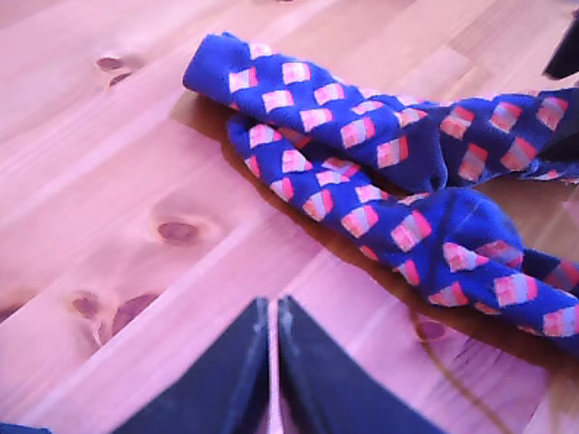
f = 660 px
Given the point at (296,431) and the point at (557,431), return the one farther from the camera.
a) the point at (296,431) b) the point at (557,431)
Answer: b
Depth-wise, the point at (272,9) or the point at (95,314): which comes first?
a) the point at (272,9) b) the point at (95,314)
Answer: b
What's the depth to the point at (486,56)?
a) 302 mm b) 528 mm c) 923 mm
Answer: b
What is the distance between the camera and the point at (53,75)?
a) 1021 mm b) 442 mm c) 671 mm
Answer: b
